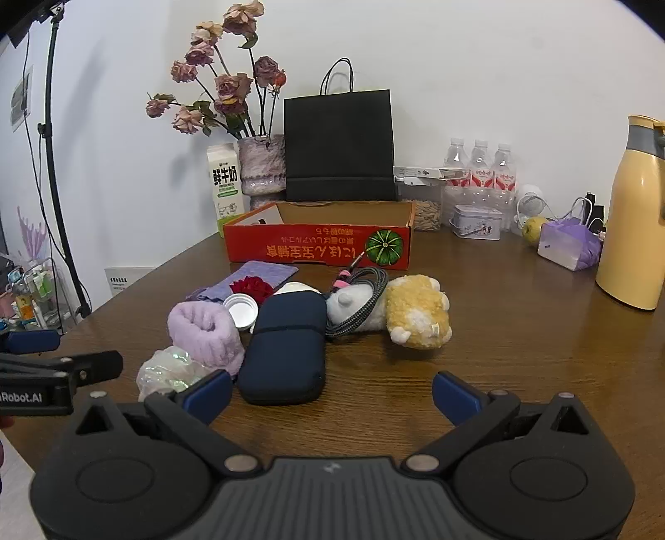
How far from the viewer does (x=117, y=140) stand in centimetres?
84.1

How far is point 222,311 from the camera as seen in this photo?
27.4 cm

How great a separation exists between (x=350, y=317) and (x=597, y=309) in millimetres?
383

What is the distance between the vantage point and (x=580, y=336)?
0.288 meters

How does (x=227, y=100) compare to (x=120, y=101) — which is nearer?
(x=227, y=100)

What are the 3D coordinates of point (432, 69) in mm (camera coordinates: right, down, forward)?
(245, -573, 582)

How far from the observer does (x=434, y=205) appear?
0.657 metres

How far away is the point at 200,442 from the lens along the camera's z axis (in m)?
0.061

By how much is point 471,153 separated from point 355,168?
0.308 meters

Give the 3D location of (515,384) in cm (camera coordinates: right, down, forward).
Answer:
(16.8, 7.8, 24.2)

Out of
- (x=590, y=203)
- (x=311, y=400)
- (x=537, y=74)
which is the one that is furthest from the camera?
(x=590, y=203)

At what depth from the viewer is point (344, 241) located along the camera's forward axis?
1.573 ft

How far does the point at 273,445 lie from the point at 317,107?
676 millimetres

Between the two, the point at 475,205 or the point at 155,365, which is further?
the point at 475,205

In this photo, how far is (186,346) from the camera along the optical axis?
9.77 inches

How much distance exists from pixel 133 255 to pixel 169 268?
70.1 centimetres

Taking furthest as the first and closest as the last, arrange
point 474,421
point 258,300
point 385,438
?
point 258,300, point 385,438, point 474,421

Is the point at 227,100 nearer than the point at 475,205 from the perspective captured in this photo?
Yes

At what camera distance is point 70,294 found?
4.248 ft

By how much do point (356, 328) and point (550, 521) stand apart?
0.278 meters

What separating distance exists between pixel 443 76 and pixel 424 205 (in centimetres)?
35.6

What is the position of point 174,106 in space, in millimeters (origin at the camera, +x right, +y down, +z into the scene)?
(-512, -621, 754)

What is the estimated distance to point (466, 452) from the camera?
0.189ft
